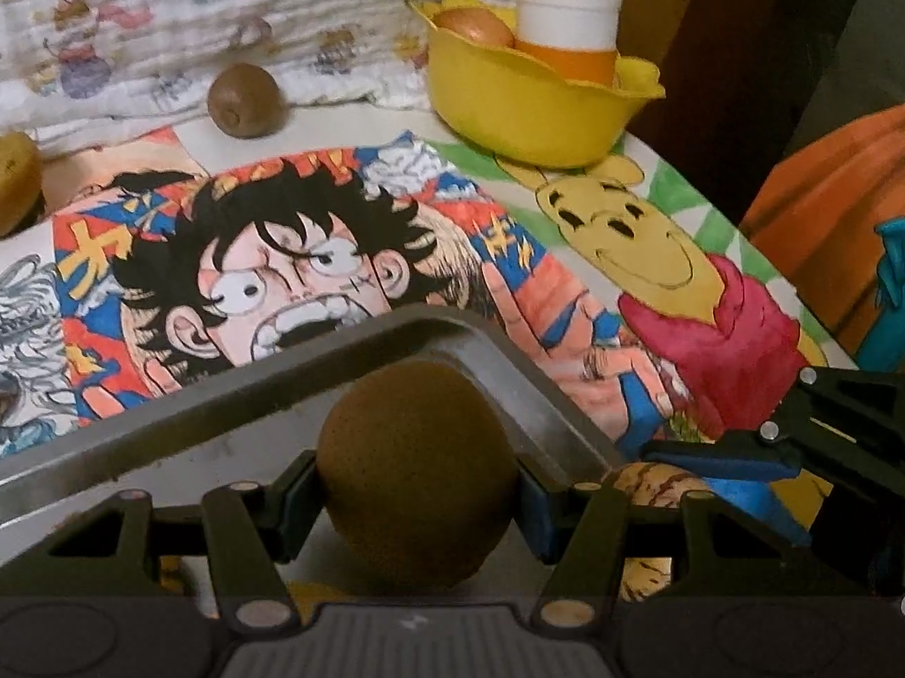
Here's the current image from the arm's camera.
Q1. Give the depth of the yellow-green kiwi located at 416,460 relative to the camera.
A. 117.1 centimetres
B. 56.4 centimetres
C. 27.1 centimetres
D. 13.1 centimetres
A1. D

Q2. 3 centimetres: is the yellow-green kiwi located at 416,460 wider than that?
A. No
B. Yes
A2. B

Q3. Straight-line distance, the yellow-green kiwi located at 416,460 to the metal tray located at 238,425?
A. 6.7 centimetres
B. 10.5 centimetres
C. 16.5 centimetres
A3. B

